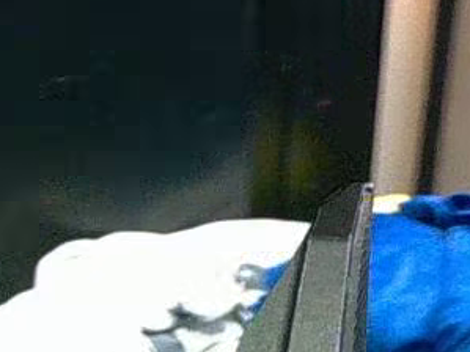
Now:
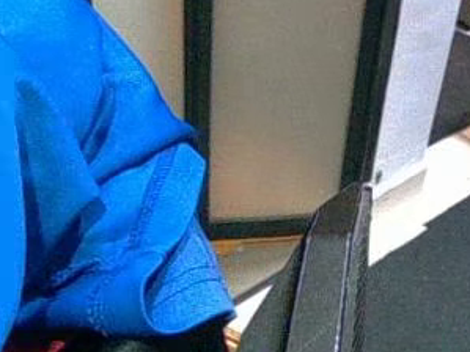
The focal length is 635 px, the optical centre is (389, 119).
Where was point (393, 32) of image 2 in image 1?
out of view
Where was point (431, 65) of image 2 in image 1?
out of view
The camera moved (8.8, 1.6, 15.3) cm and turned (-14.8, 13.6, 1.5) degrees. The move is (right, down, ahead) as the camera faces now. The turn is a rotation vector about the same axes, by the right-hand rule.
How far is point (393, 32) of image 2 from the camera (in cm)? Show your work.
In image 1: out of view, so can't triangulate
Depth ~ 115.8 cm
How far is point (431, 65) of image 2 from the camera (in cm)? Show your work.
In image 1: out of view, so can't triangulate
Depth ~ 130.9 cm
